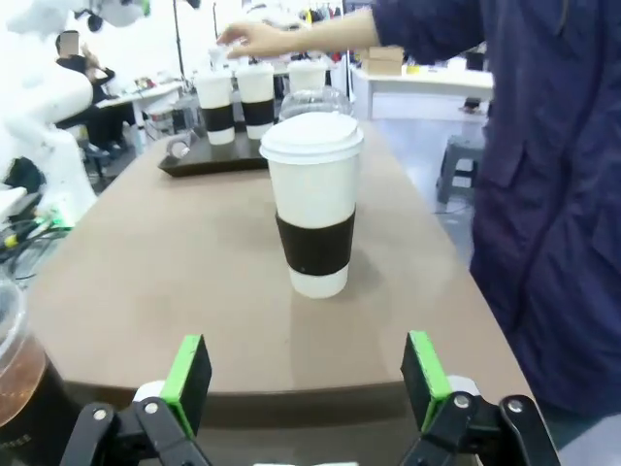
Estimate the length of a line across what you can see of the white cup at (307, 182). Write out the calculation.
Actual size ~ 17.6 cm
Edge pixels: (295, 288), (315, 113)
Size in the image = sqrt((315 - 295)**2 + (288 - 113)**2) = 176 px
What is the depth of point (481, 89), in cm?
169.3
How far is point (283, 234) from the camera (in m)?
0.330
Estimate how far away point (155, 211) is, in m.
0.543
